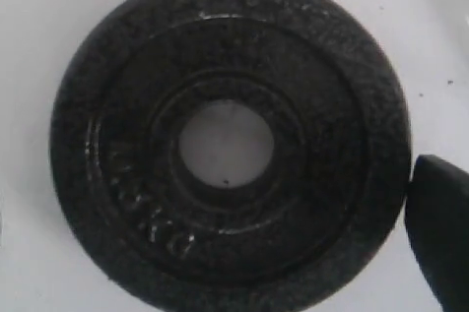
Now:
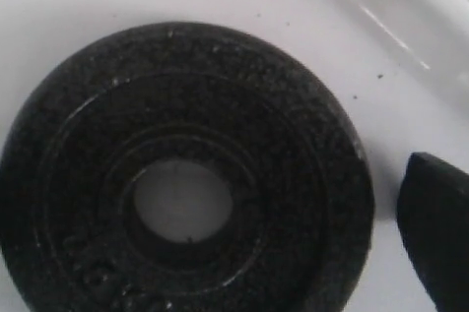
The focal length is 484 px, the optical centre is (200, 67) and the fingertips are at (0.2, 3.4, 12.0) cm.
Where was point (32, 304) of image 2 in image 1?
[66, 207]
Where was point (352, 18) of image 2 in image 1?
[443, 22]
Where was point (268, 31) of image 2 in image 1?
[359, 9]
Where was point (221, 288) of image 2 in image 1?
[245, 233]
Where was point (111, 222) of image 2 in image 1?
[160, 147]
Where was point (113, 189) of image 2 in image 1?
[171, 116]
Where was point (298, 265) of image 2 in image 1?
[323, 228]
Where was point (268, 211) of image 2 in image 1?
[308, 171]
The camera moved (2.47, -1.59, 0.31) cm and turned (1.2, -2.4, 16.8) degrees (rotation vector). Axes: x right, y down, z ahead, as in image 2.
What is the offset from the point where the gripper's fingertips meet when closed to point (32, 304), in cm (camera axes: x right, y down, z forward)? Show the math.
Match in image 1: (66, 207)
Lens distortion: small
Without the rotation = (66, 207) rotated by (-1.2, 2.4, -16.8) degrees = (134, 246)
Parallax in x = 134 - 32 = 102 px
Pixels from centre = 134 - 200 = -66 px
Depth = (focal length · move right - pixels from centre · move ahead) / parallax = (484 · 2.47 - (-66) · 0.31) / 102 = (1195.48 - (-20.46)) / 102 = 1215.94 / 102 = 11.9 cm
Right of the camera = (x - centre x) · depth / focal length = (32 - 200) · 11.9 / 484 = -4.1 cm
Down from the camera = (y - centre y) · depth / focal length = (304 - 67) · 11.9 / 484 = 5.8 cm
Offset = (right, down, depth) - fingertips = (-4.1, 5.8, 11.9) - (0.2, 3.4, 12.0) = (-4.3, 2.4, -0.1) cm
Between the fingers? no
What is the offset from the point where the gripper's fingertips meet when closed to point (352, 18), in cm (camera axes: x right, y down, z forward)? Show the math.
Match in image 1: (443, 22)
Lens distortion: small
Without the rotation = (443, 22) rotated by (-1.2, 2.4, -16.8) degrees = (445, -41)
Parallax in x = 445 - 352 = 93 px
Pixels from centre = 445 - 200 = 245 px
Depth = (focal length · move right - pixels from centre · move ahead) / parallax = (484 · 2.47 - 245 · 0.31) / 93 = (1195.48 - 75.95) / 93 = 1119.53 / 93 = 12.0 cm
Right of the camera = (x - centre x) · depth / focal length = (352 - 200) · 12.0 / 484 = 3.8 cm
Down from the camera = (y - centre y) · depth / focal length = (18 - 67) · 12.0 / 484 = -1.2 cm
Offset = (right, down, depth) - fingertips = (3.8, -1.2, 12.0) - (0.2, 3.4, 12.0) = (3.6, -4.6, 0.0) cm
Between the fingers? no
